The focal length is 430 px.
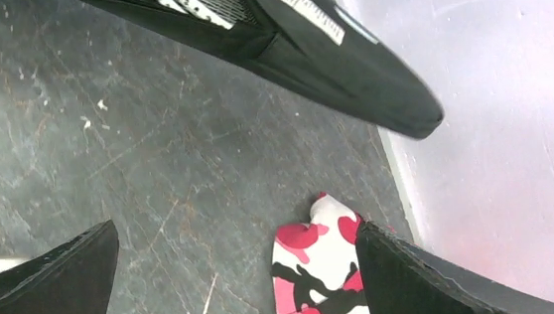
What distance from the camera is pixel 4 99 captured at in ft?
1.229

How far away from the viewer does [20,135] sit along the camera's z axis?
0.376 m

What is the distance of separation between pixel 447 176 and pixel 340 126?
0.502 ft

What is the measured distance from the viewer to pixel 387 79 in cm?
30.3

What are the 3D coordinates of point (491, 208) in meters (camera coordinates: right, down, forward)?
(0.259, 0.063, 0.538)

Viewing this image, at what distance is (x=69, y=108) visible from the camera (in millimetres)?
403

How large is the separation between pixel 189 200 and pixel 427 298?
14.76 inches

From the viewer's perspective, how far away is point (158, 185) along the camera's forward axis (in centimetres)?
43.3

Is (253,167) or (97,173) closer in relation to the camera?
(97,173)

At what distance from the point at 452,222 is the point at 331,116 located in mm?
215

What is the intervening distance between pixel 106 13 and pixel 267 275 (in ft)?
1.085

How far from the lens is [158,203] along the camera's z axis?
430 millimetres

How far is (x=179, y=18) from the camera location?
0.275 m

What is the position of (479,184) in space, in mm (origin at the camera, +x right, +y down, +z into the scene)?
(246, 34, 544)

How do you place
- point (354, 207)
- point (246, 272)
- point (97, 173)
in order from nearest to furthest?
1. point (97, 173)
2. point (246, 272)
3. point (354, 207)

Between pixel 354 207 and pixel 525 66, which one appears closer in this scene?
pixel 525 66

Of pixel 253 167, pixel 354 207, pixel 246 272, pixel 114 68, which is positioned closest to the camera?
pixel 114 68

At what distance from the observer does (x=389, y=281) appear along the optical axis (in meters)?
0.119

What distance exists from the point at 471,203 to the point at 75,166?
18.42 inches

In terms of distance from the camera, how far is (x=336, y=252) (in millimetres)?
493

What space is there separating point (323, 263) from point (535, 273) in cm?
25.2

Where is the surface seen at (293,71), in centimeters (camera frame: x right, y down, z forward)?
(1.0, -5.7, 29.2)
